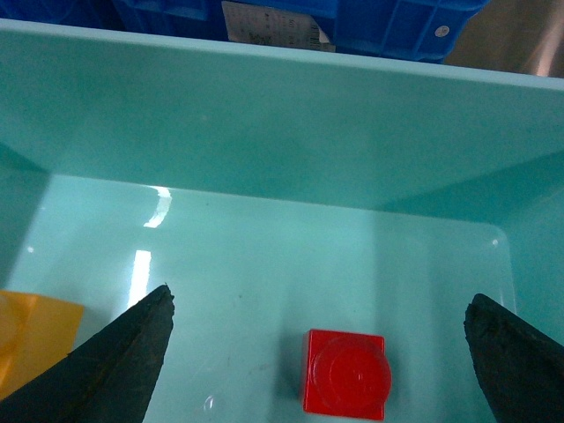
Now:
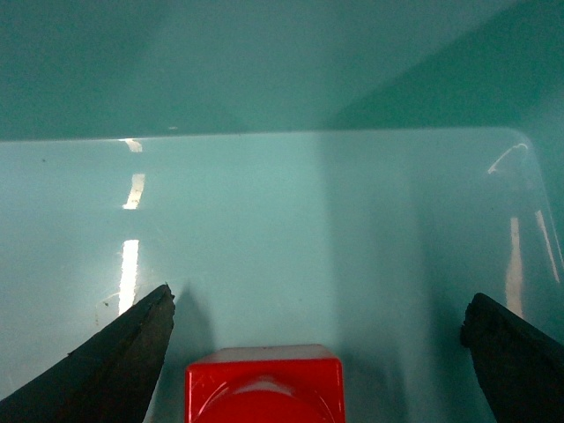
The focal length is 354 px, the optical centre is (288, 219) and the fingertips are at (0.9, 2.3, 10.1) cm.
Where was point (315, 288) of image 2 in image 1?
[364, 306]
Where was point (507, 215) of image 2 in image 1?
[486, 275]
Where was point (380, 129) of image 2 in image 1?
[410, 214]
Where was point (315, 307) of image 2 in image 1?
[363, 317]
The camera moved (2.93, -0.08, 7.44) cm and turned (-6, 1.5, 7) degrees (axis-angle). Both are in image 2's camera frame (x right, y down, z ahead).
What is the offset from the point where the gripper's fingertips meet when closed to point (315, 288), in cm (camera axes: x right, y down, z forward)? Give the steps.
Same point in image 1: (364, 306)
Lens distortion: small
Without the rotation = (364, 306) rotated by (6, -1.5, -7) degrees = (361, 258)
Disparity in x = 361 - 315 = 46 px
Pixels from centre = 361 - 288 = 73 px
Depth = (focal length * move right - pixels from centre * move ahead) / disparity = (354 * 2.93 - 73 * 7.44) / 46 = (1037.22 - 543.12) / 46 = 494.1 / 46 = 10.7 cm
Right of the camera = (x - centre x) * depth / focal length = (315 - 288) * 10.7 / 354 = 0.8 cm
Down from the camera = (y - centre y) * depth / focal length = (288 - 219) * 10.7 / 354 = 2.1 cm
Offset = (right, down, depth) - fingertips = (0.8, 2.1, 10.7) - (0.9, 2.3, 10.1) = (-0.1, -0.2, 0.6) cm
Would the fingertips close on that exact spot? maybe
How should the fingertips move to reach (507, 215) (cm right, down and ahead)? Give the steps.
Same point in image 1: (486, 275)
Lens distortion: small
Without the rotation = (486, 275) rotated by (6, -1.5, -7) degrees = (476, 214)
Disparity in x = 476 - 507 = -31 px
Pixels from centre = 476 - 288 = 188 px
Depth = (focal length * move right - pixels from centre * move ahead) / disparity = (354 * 2.93 - 188 * 7.44) / (-31) = (1037.22 - 1398.72) / (-31) = -361.5 / (-31) = 11.7 cm
Right of the camera = (x - centre x) * depth / focal length = (507 - 288) * 11.7 / 354 = 7.2 cm
Down from the camera = (y - centre y) * depth / focal length = (215 - 219) * 11.7 / 354 = -0.1 cm
Offset = (right, down, depth) - fingertips = (7.2, -0.1, 11.7) - (0.9, 2.3, 10.1) = (6.3, -2.4, 1.6) cm
Would the fingertips close on that exact spot? no
